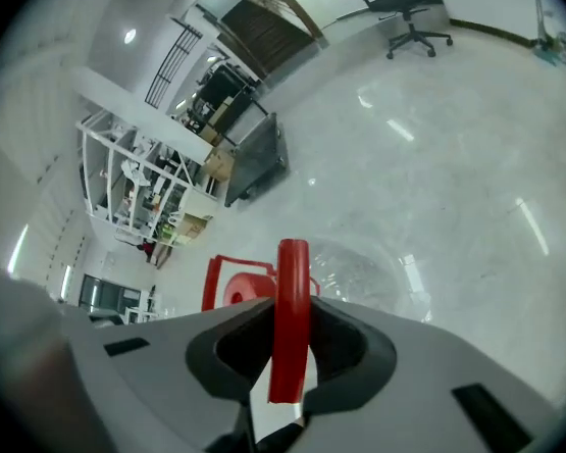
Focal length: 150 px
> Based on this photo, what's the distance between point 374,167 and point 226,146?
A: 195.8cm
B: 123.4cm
A
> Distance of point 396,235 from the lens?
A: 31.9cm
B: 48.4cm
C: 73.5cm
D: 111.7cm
B
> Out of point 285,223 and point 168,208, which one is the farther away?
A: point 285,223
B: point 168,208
B
